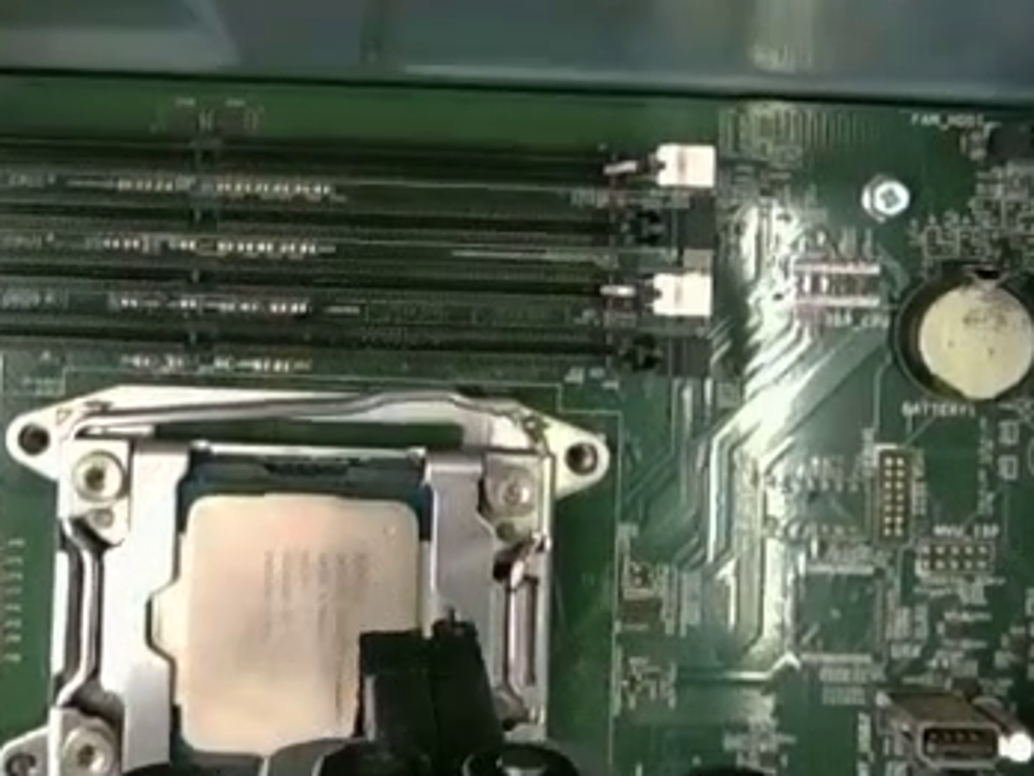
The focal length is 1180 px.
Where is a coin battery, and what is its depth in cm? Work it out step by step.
Pixel: (976, 337)
Edges: (968, 277), (968, 399)
Apparent size = 399 - 277 = 122 px
Physical size ≈ 2.1 cm
Distance from the camera = focal length · physical size / apparent size = 1180 · 2.1 / 122 = 20.3 cm
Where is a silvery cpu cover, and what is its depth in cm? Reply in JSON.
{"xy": [99, 605], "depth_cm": 19.7}
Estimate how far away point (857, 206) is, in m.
0.205
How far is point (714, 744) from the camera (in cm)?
20.1
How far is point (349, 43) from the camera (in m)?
0.173
